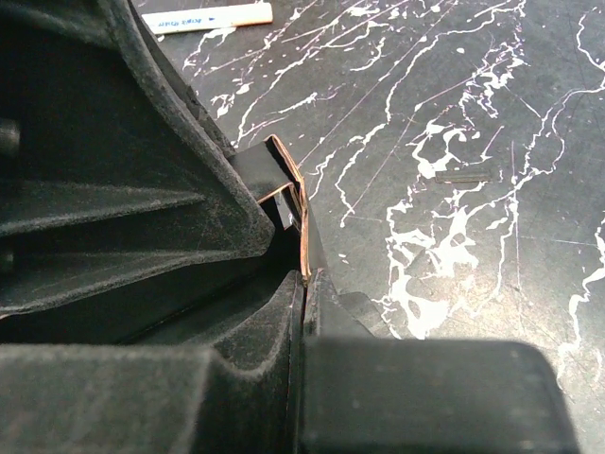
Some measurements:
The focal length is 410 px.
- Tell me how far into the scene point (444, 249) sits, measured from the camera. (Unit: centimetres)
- 19.7 cm
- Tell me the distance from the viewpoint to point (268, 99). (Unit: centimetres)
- 26.3 cm
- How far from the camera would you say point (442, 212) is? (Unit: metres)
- 0.208 m
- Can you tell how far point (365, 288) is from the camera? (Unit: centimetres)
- 19.2 cm
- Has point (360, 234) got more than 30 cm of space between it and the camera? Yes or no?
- No
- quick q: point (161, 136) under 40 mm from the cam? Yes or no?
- No
